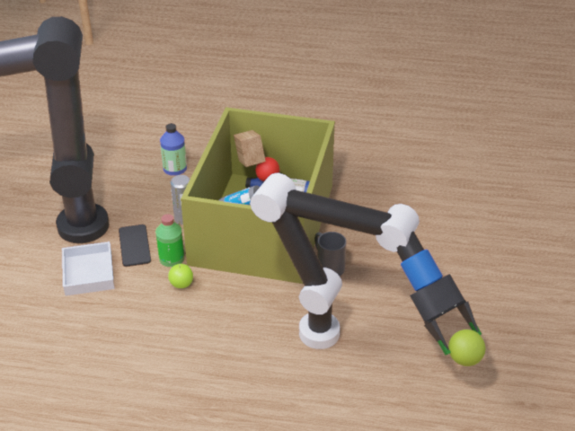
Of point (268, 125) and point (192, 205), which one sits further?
point (268, 125)

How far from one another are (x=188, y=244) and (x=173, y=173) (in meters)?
0.387

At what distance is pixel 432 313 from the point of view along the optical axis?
1.916 metres

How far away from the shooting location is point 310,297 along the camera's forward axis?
6.608 ft

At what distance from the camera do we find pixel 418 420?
1.953 meters

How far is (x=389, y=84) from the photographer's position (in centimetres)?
296.5

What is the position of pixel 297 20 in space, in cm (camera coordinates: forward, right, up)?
(329.3, 3.7, 70.4)

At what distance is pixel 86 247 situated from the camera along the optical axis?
232.8 cm

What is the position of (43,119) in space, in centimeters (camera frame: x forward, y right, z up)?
(281.1, -75.0, 29.4)

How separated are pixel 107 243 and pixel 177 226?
0.668 ft

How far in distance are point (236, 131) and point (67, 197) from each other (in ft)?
1.616

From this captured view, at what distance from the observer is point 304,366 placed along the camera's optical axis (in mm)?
2066

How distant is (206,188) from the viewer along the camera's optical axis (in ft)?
7.683

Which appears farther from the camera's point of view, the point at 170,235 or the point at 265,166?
the point at 265,166

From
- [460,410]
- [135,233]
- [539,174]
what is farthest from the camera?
[539,174]

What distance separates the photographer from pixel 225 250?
225.3 centimetres

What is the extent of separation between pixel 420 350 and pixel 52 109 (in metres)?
1.027

